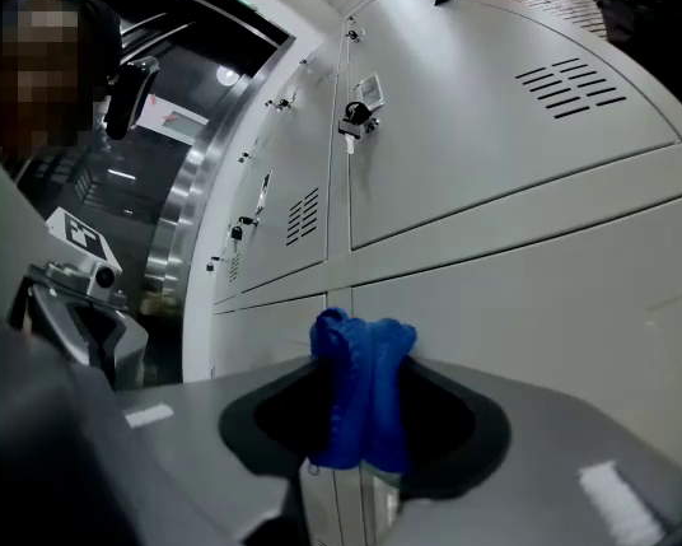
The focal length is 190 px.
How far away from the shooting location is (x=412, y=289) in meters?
0.116

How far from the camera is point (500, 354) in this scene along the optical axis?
74mm

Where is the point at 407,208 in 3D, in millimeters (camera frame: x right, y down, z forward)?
(48, -47, 129)

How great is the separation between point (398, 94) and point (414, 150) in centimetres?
10.0

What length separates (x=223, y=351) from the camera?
40.9 centimetres

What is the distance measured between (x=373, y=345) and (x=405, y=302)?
4.3cm

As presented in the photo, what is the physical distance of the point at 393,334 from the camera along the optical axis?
9.6 cm

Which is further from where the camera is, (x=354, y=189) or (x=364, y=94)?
(x=364, y=94)

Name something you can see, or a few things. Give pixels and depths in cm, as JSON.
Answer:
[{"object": "blue cloth", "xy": [361, 387], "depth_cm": 8.0}]

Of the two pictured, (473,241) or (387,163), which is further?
(387,163)

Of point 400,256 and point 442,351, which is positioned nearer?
point 442,351

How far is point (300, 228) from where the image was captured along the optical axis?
0.770 feet

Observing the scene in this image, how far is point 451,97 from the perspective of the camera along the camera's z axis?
0.111 m

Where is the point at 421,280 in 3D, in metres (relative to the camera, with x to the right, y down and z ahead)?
(0.050, 0.005, 0.113)

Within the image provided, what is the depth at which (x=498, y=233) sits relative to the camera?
0.083 m

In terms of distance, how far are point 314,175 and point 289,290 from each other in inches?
6.10

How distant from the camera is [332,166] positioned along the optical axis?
21.4cm

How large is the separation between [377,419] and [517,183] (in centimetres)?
14.5
